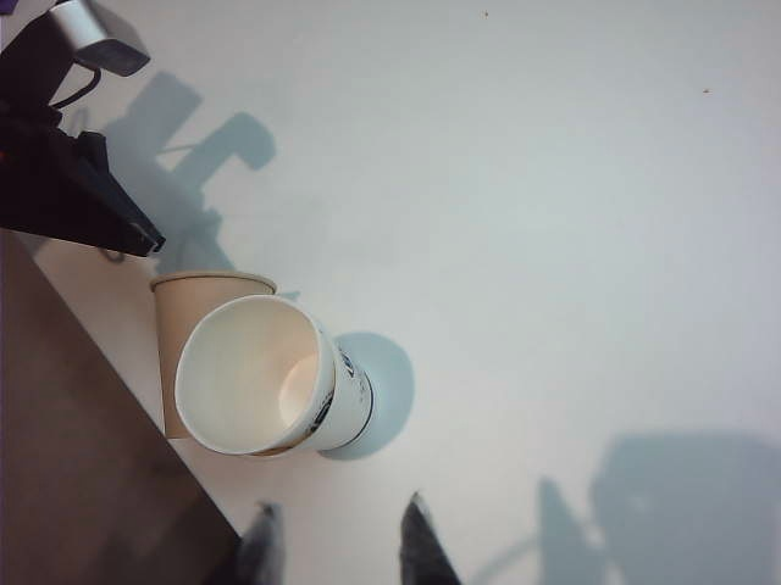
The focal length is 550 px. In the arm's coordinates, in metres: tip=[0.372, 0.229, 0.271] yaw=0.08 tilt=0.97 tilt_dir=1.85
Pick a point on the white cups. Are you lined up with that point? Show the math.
White cups: pixel (264, 372)
Where the gripper would land if it went straight down: (497, 518)
Gap right in the picture ≈ -0.133 m
Gap up in the picture ≈ 0.078 m
Picture right, in the arm's axes = (cos(yaw), sin(yaw)) = (cos(0.08), sin(0.08)) = (0.997, 0.080)
Picture up, in the arm's axes = (-sin(yaw), cos(yaw)) = (-0.080, 0.997)
Move = gap right × picture right + gap up × picture up = -0.133 × (0.997, 0.080) + 0.078 × (-0.080, 0.997) = (-0.139, 0.067) m
Goal = tip + move = (0.372, 0.229) + (-0.139, 0.067) = (0.233, 0.296) m
Length of the move = √((-0.139)² + 0.067²) = 0.154 m
Lined up (within 0.02 m)? 0.154 ≥ 0.02, so no
